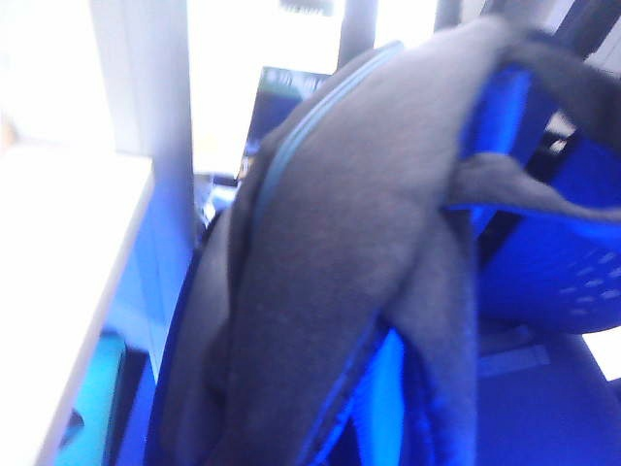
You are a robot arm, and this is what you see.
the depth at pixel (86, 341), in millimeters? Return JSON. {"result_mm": 240}
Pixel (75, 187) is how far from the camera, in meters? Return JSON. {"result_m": 0.301}
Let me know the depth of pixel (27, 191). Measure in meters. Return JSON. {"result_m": 0.291}
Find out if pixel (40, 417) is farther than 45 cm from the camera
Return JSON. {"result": false}
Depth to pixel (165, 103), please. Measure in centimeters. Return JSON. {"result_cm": 28.8}
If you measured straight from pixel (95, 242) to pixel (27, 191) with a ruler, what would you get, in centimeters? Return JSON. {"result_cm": 6.3}
